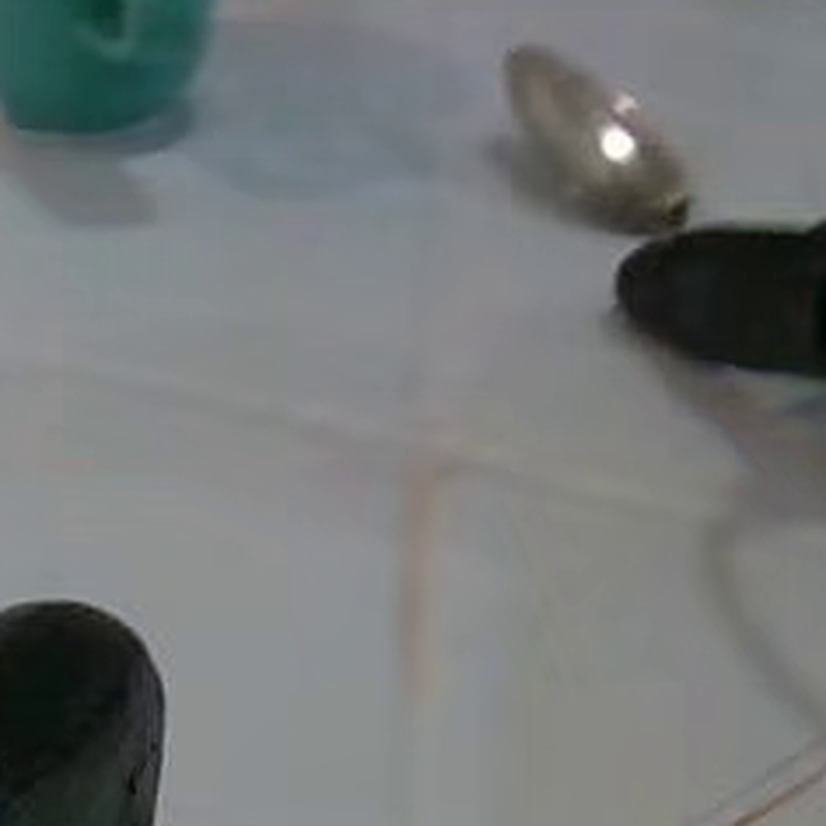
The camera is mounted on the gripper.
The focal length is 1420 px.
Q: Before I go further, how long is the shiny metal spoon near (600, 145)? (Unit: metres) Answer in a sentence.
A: I'd put the shiny metal spoon near (600, 145) at 0.055m.
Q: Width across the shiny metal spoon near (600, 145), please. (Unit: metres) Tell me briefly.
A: About 0.028m, judging by the image.
